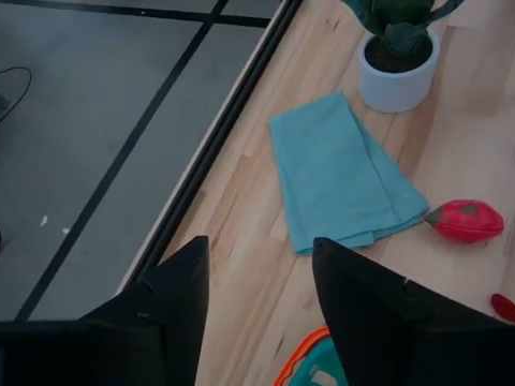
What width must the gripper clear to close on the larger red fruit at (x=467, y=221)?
About 1.8 inches.
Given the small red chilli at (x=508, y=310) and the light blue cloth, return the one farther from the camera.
The light blue cloth.
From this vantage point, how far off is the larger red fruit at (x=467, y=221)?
About 14.1 inches.
